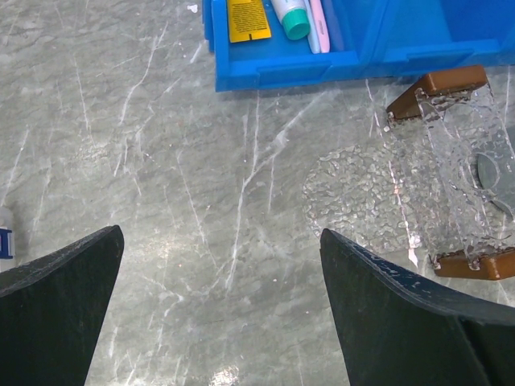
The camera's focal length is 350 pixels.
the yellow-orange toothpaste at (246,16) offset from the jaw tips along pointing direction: 31.7 centimetres
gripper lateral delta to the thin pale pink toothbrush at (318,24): right by 9.6 centimetres
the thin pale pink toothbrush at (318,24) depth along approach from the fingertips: 30.9 centimetres
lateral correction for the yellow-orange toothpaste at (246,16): right by 1.7 centimetres
